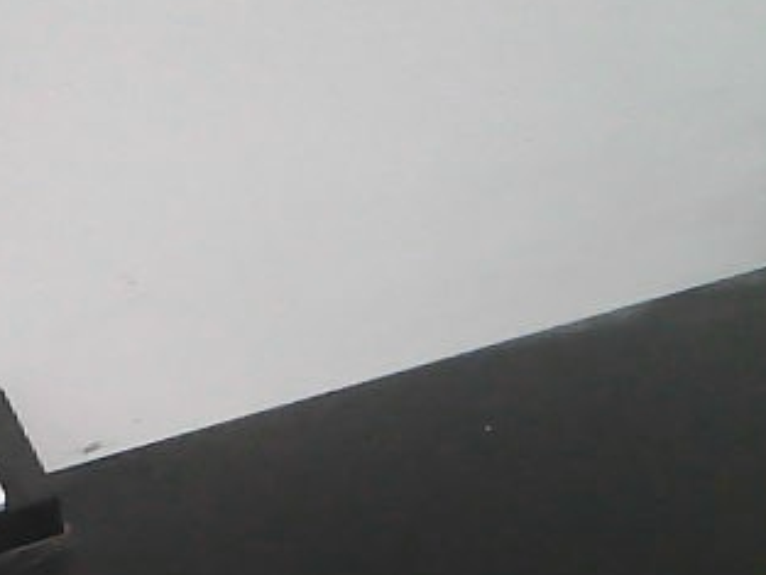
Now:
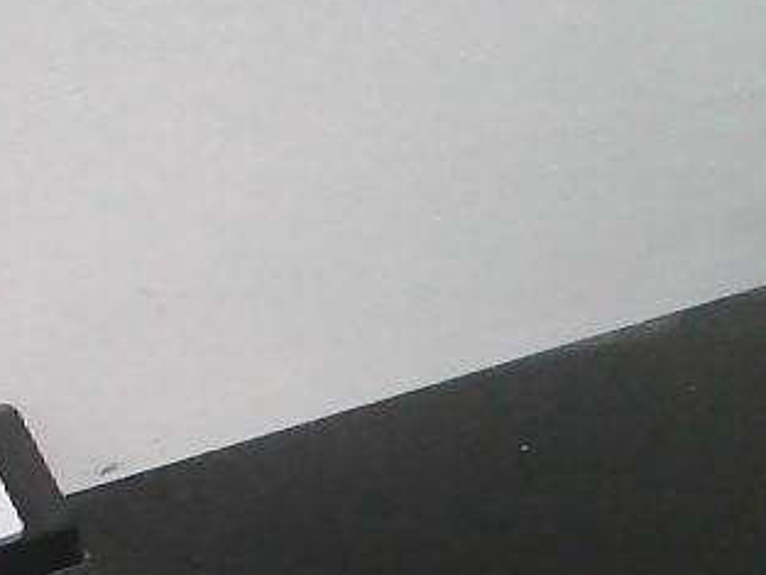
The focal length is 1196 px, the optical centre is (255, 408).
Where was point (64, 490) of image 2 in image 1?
[47, 467]
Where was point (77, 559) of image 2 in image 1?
[57, 530]
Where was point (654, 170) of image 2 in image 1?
[623, 163]
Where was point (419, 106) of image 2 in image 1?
[393, 101]
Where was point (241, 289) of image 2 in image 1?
[219, 276]
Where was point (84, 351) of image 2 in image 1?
[68, 334]
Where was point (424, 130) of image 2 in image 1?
[397, 124]
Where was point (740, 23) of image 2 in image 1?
[706, 22]
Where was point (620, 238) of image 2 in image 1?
[590, 230]
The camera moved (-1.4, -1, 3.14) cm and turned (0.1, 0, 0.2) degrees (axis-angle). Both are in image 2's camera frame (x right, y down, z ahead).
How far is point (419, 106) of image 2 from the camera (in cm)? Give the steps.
Match in image 1: (393, 101)
Lens distortion: small
Corrected for the turn = (393, 101) rotated by (-0.1, 0, -0.2) degrees = (392, 103)
Disparity in x = 392 − 419 = -27 px
Pixels from centre = 392 − 255 = 137 px
Depth = (focal length × move right − pixels from centre × move ahead) / disparity = (1196 × (-1.4) − 137 × 3.14) / (-27) = (-1674.4 − 430.18) / (-27) = -2104.58 / (-27) = 77.9 cm
